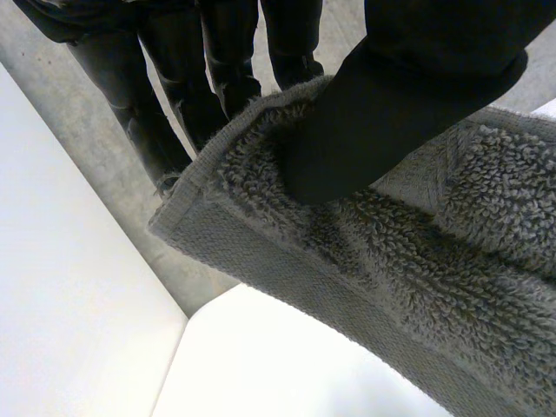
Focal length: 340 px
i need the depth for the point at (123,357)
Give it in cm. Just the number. 48.0
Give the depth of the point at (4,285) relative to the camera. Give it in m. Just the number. 0.376
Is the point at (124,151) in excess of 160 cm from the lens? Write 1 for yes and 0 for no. 0
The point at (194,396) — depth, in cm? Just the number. 45.2
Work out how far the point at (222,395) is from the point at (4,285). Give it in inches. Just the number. 11.1
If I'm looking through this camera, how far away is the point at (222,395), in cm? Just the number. 42.8
